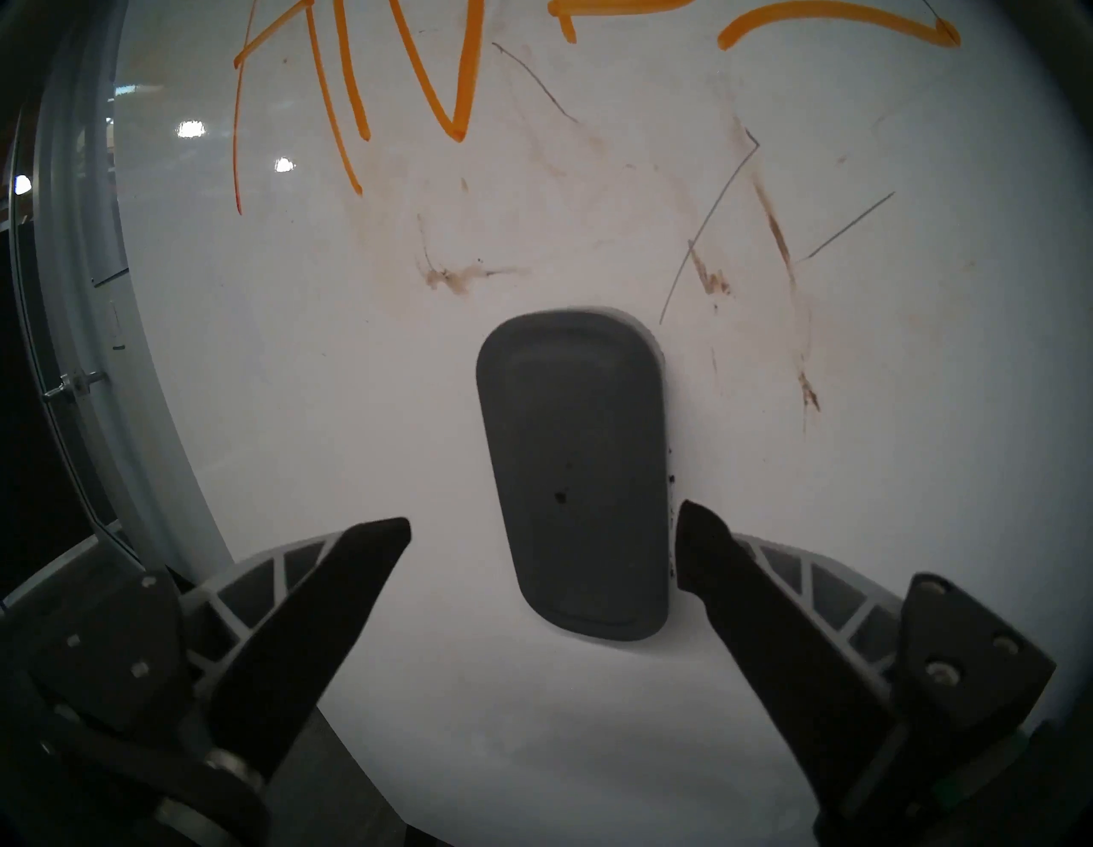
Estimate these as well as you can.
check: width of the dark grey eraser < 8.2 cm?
Yes.
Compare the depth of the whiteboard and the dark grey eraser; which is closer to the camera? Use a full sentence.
From the camera's viewpoint, the closer of the whiteboard and the dark grey eraser is the dark grey eraser.
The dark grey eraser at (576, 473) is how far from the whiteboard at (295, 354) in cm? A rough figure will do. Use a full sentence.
The vector from the whiteboard to the dark grey eraser has a length of 15 cm.
